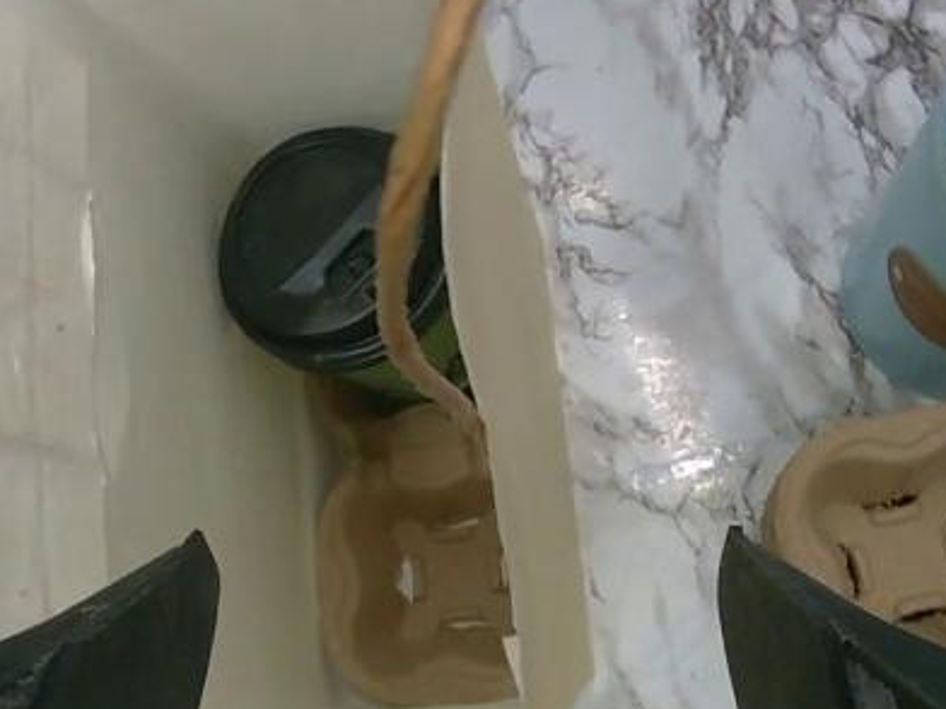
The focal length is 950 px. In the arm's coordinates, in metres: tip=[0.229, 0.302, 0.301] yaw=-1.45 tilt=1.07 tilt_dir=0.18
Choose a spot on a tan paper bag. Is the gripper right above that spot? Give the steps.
Tan paper bag: pixel (184, 119)
Where the gripper would land: (568, 604)
Gap right in the picture: about -0.111 m
Gap up in the picture: about 0.154 m
Picture right, in the arm's axes = (cos(yaw), sin(yaw)) = (cos(-1.45), sin(-1.45)) = (0.121, -0.993)
Picture up, in the arm's axes = (-sin(yaw), cos(yaw)) = (0.993, 0.121)
Move = gap right * picture right + gap up * picture up = -0.111 * (0.121, -0.993) + 0.154 * (0.993, 0.121) = (0.139, 0.129) m
Goal = tip + move = (0.229, 0.302) + (0.139, 0.129) = (0.368, 0.431) m
Length of the move = sqrt(0.139^2 + 0.129^2) = 0.190 m
Lined up (within 0.02 m)? 0.190 >= 0.02, so no
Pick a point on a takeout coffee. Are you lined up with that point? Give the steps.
Takeout coffee: pixel (329, 264)
Where the gripper would land: (568, 604)
Gap right in the picture: about -0.071 m
Gap up in the picture: about 0.112 m
Picture right, in the arm's axes = (cos(yaw), sin(yaw)) = (cos(-1.45), sin(-1.45)) = (0.121, -0.993)
Picture up, in the arm's axes = (-sin(yaw), cos(yaw)) = (0.993, 0.121)
Move = gap right * picture right + gap up * picture up = -0.071 * (0.121, -0.993) + 0.112 * (0.993, 0.121) = (0.103, 0.084) m
Goal = tip + move = (0.229, 0.302) + (0.103, 0.084) = (0.332, 0.386) m
Length of the move = sqrt(0.103^2 + 0.084^2) = 0.133 m
Lined up (within 0.02 m)? 0.133 >= 0.02, so no
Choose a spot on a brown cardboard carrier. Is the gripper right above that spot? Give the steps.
Brown cardboard carrier: pixel (425, 553)
Where the gripper would land: (568, 604)
Gap right in the picture: about -0.065 m
Gap up in the picture: about 0.024 m
Picture right, in the arm's axes = (cos(yaw), sin(yaw)) = (cos(-1.45), sin(-1.45)) = (0.121, -0.993)
Picture up, in the arm's axes = (-sin(yaw), cos(yaw)) = (0.993, 0.121)
Move = gap right * picture right + gap up * picture up = -0.065 * (0.121, -0.993) + 0.024 * (0.993, 0.121) = (0.016, 0.067) m
Goal = tip + move = (0.229, 0.302) + (0.016, 0.067) = (0.245, 0.369) m
Length of the move = sqrt(0.016^2 + 0.067^2) = 0.069 m
Lined up (within 0.02 m)? 0.069 >= 0.02, so no
